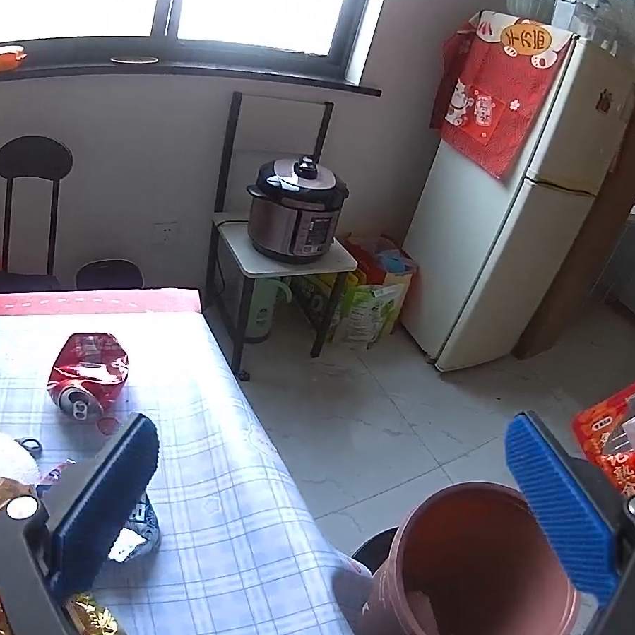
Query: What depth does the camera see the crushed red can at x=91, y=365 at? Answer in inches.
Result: 16.7 inches
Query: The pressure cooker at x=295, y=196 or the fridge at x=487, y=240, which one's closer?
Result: the pressure cooker
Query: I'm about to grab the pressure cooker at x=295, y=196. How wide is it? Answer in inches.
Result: 10.4 inches
